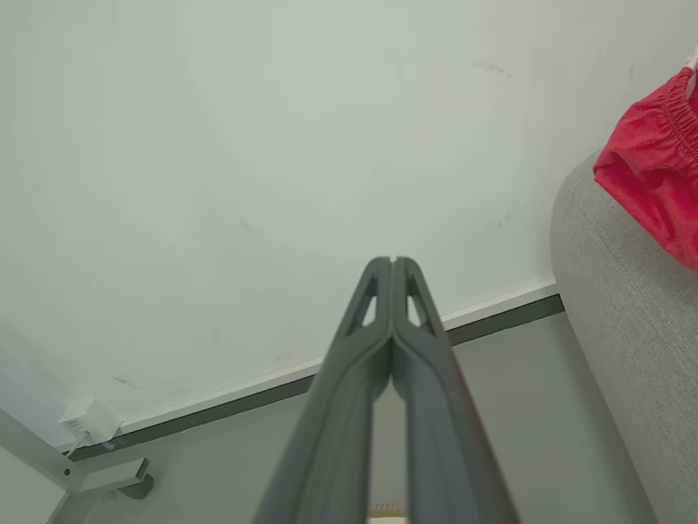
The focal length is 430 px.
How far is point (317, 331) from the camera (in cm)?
80.2
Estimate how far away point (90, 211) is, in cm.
68.6
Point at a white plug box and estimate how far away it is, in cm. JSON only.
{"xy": [89, 420], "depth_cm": 90.6}
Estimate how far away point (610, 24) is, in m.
0.514
